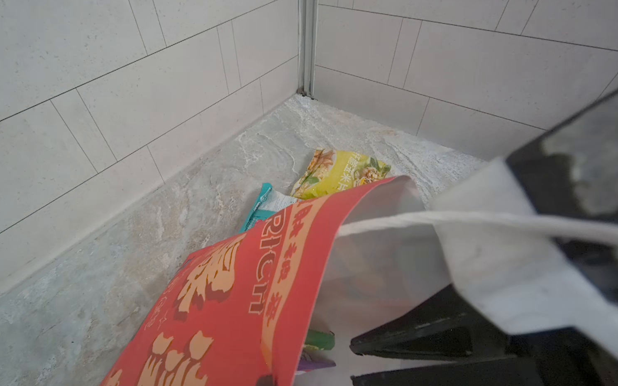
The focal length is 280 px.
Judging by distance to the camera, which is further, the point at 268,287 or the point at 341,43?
the point at 341,43

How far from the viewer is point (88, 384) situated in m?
0.28

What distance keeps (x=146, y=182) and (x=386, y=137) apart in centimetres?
49.2

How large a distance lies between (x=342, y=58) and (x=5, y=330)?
0.84 meters

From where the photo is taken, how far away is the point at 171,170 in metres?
0.55

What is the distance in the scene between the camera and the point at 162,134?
1.687ft

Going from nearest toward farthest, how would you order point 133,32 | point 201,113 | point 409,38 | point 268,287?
point 268,287 < point 133,32 < point 201,113 < point 409,38

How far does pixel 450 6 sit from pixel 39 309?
834 mm

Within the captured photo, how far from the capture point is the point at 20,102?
33.7 centimetres

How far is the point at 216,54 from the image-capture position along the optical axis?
547 millimetres

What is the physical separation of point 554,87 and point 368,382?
63.9 centimetres

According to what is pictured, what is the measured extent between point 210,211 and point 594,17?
654 mm

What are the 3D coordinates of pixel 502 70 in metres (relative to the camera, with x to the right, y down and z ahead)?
(0.356, -0.211, 0.601)

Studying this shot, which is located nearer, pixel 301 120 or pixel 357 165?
pixel 357 165

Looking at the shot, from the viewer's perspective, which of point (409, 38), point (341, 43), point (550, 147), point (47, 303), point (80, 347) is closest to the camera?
point (550, 147)

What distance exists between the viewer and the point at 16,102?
1.097 ft

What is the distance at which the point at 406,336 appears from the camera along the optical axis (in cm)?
14.8

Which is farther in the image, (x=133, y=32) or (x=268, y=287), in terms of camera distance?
(x=133, y=32)

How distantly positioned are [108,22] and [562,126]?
1.670 ft

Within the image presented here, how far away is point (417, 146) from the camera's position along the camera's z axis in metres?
0.59

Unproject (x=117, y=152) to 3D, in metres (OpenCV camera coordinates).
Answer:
(-0.337, -0.066, 0.458)

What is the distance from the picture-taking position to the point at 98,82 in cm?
40.2

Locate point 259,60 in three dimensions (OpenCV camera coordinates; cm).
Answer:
(-11.5, -27.1, 63.7)
